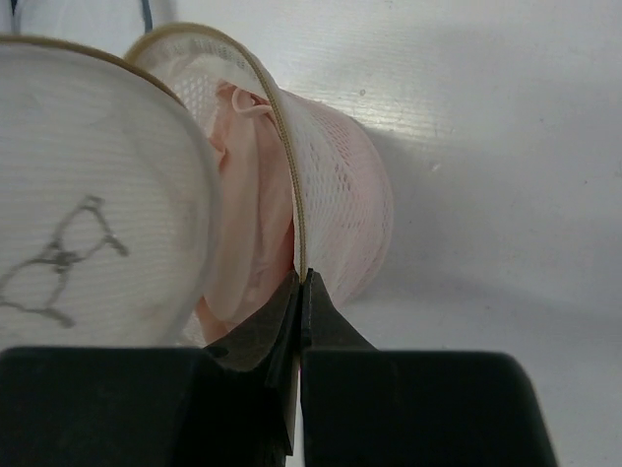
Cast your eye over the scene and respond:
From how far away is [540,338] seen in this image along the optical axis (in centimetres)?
24.3

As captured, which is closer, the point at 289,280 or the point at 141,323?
the point at 289,280

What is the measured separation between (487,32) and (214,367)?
267 millimetres

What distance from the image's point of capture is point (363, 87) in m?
0.269

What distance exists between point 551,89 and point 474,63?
0.156ft

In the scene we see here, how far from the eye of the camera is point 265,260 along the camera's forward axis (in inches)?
7.63

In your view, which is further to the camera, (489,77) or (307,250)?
(489,77)

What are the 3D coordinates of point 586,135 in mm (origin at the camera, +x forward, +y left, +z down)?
(221, -161, -57)

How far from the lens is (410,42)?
253 mm

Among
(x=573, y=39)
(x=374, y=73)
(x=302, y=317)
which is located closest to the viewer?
(x=302, y=317)

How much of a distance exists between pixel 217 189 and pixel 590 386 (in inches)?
9.94

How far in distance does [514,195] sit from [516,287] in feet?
0.193

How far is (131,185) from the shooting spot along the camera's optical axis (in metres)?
0.159

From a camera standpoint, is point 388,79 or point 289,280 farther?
point 388,79

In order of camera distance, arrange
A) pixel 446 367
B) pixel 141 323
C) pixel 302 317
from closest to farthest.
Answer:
pixel 446 367 → pixel 302 317 → pixel 141 323

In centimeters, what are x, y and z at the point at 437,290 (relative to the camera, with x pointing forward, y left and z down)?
(26.5, -8.7, 3.9)

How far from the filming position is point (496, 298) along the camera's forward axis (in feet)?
0.823

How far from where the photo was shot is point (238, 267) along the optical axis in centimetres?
20.1

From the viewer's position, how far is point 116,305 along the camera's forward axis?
0.168 metres

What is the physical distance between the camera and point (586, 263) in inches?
8.98

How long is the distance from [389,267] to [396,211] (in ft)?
0.133

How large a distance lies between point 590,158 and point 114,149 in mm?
249

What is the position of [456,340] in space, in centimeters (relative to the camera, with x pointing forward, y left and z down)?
(26.4, -10.0, 7.4)
